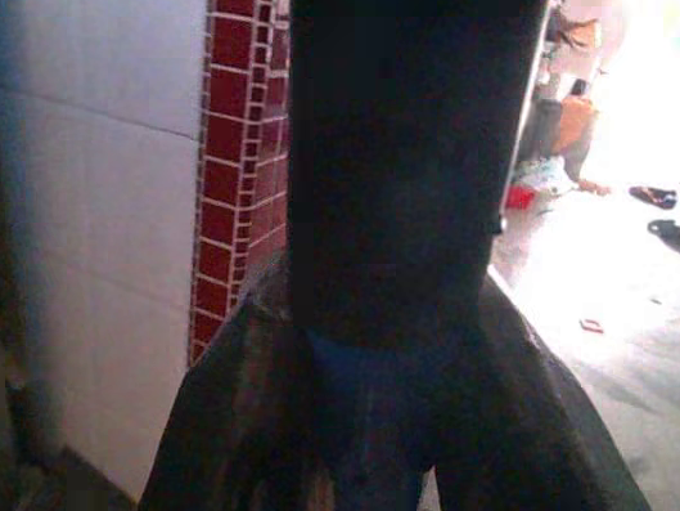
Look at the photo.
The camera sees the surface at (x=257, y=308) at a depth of 6.7 cm.
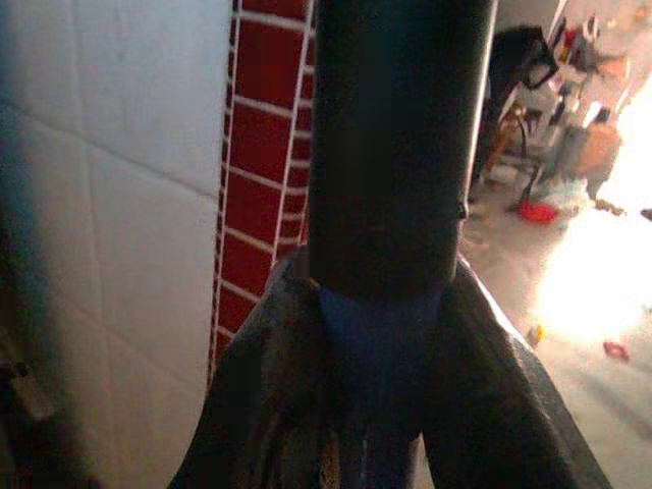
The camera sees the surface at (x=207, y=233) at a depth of 30.3 cm.
